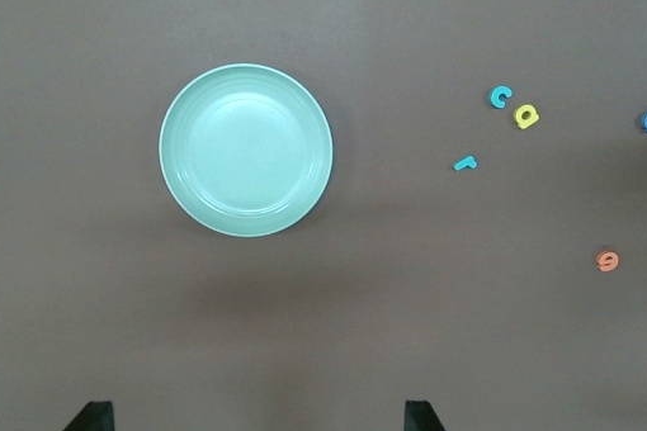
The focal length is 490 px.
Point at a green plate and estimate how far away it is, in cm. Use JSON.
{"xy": [246, 143], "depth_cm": 58.1}
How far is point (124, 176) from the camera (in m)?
0.59
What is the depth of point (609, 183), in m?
0.61
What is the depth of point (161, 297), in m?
0.63
